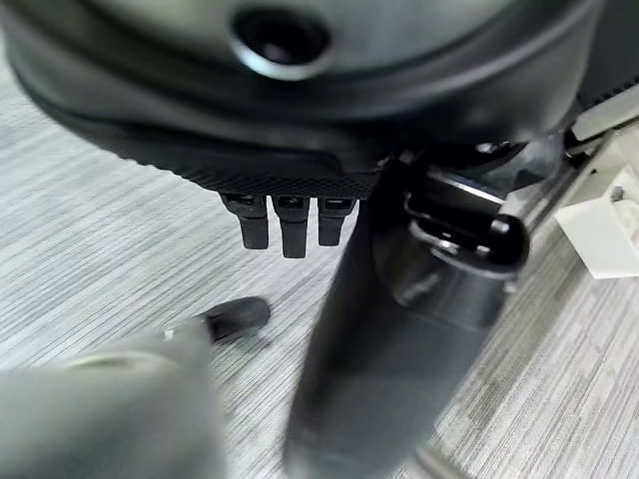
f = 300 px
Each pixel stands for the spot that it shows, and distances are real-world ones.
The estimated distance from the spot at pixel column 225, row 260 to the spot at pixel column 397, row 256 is 59.1 cm.
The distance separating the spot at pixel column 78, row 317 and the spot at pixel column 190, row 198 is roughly 28.3 cm.
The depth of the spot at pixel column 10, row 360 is 48.1 cm.
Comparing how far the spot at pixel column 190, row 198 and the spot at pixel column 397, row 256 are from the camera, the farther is the spot at pixel column 190, row 198.
